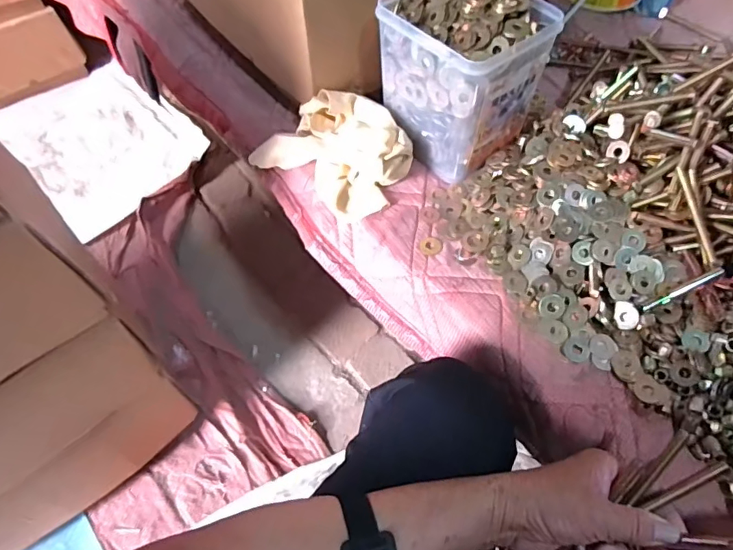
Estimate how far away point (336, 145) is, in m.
0.543
